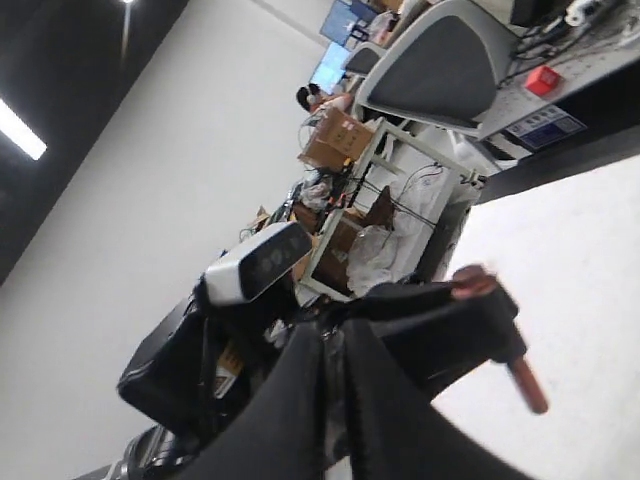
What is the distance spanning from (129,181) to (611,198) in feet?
11.892

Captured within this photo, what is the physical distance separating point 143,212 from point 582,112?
3.452 m

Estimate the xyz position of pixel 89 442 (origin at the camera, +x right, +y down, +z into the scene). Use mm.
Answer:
(-1604, 1532, 3378)

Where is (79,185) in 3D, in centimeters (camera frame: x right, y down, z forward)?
(-179.9, -24.5, 363.0)

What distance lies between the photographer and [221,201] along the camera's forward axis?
151.64 inches

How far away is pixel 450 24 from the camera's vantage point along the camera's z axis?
116.1cm

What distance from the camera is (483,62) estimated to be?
1.257 meters

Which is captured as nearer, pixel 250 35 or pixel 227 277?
pixel 227 277

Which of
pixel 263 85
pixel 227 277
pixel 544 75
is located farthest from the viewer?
pixel 263 85

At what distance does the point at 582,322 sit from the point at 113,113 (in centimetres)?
398.4

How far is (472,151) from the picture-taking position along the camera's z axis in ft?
5.244

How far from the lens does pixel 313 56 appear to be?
429.2 cm

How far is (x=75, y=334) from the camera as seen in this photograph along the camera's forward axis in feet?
11.352

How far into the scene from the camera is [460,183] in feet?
9.046

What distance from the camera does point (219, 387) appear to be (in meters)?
0.322

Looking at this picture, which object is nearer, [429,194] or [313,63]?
[429,194]

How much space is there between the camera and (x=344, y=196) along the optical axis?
248.5 cm

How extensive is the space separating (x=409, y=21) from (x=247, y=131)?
1.521 metres

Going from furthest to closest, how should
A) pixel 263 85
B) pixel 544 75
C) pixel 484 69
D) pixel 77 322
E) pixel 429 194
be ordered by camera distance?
pixel 263 85 > pixel 77 322 > pixel 429 194 > pixel 484 69 > pixel 544 75

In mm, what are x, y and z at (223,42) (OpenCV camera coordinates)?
(-838, -1473, 4107)

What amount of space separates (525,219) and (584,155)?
0.118 metres

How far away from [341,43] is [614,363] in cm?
420.3

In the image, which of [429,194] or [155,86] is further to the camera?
[155,86]
